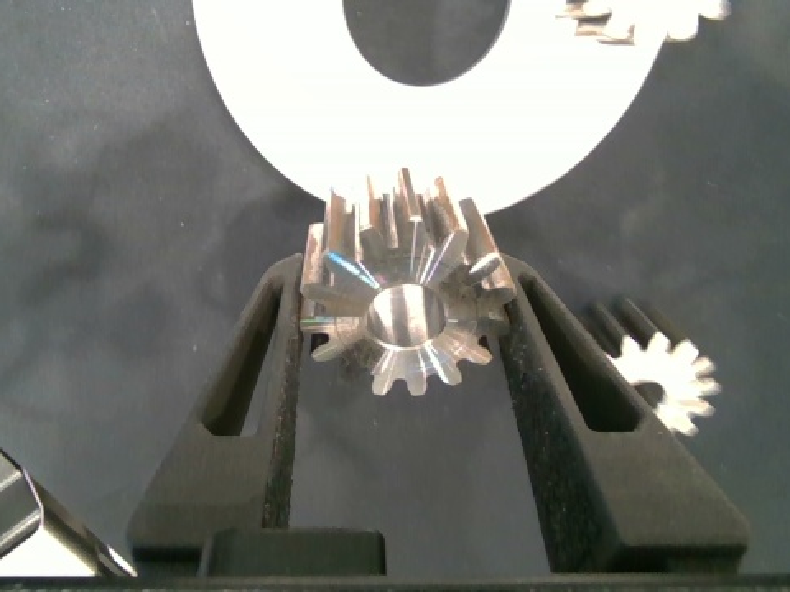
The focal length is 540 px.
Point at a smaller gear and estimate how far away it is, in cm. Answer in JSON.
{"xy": [665, 367], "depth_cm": 17.6}
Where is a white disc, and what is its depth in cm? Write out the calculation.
Location: (497, 129)
Opposite edges: (227, 106), (627, 106)
Span in the image = 627 - 227 = 400 px
Actual span ~ 12.5 cm
Depth = focal length * actual span / span in the image = 540 * 12.5 / 400 = 16.9 cm
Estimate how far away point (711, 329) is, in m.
0.20
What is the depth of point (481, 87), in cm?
16.5
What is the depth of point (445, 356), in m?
0.11
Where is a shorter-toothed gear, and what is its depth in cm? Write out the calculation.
Location: (407, 278)
Opposite edges: (301, 322), (498, 250)
Span in the image = sqrt((498 - 301)**2 + (322 - 250)**2) = 210 px
Actual span ~ 4.0 cm
Depth = focal length * actual span / span in the image = 540 * 4.0 / 210 = 10.3 cm
